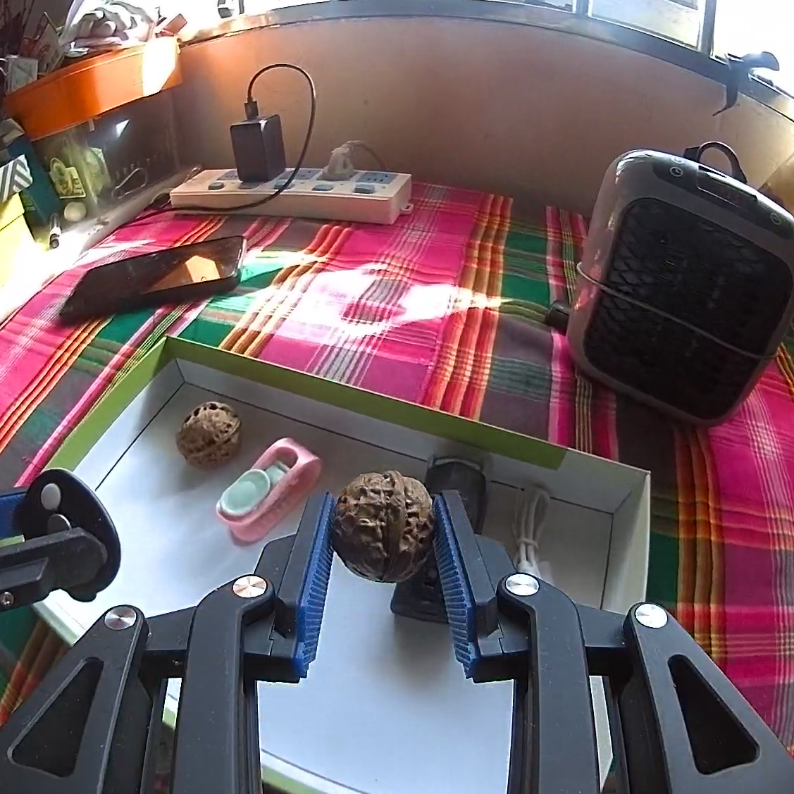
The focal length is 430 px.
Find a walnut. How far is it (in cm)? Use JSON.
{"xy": [384, 514], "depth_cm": 10.5}
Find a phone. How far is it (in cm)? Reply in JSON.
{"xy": [200, 270], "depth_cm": 29.7}
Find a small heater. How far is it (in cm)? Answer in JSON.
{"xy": [693, 266], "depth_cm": 15.1}
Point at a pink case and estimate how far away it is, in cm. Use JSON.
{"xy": [302, 476], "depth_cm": 17.9}
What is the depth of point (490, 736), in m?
0.114
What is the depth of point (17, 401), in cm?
22.7
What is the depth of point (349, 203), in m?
0.354
